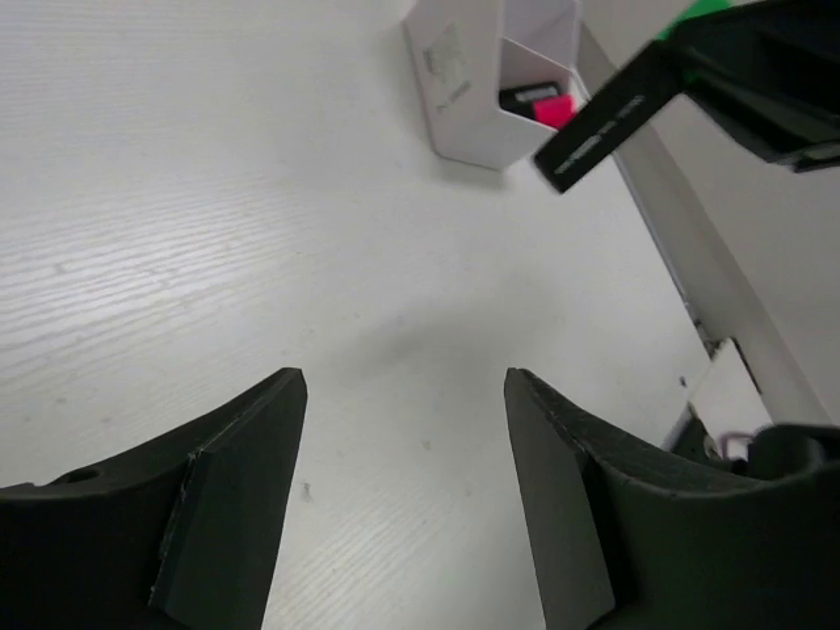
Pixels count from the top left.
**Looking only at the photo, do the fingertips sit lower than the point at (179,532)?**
no

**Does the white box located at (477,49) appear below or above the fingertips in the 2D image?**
above

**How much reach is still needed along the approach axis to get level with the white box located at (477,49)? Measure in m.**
0.319 meters

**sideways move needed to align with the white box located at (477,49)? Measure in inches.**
1.9 inches to the right

